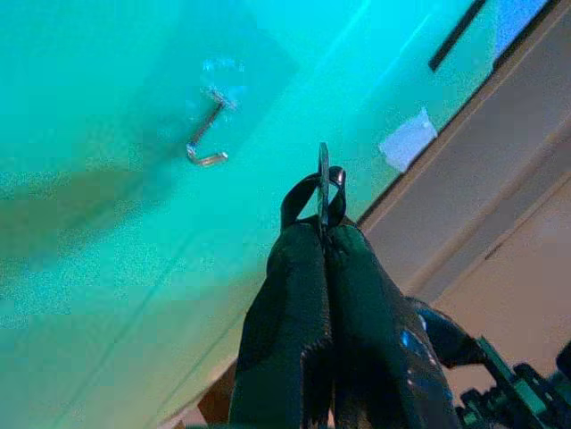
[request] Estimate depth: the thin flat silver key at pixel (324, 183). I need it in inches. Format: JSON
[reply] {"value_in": 3.6}
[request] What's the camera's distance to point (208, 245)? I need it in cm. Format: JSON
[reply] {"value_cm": 20.2}
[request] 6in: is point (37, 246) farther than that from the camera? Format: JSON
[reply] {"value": false}
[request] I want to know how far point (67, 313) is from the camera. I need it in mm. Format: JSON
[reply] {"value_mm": 157}
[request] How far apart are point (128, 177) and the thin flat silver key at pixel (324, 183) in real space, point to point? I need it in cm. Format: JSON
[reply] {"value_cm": 7.5}
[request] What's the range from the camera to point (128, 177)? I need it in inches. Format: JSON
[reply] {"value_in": 5.0}
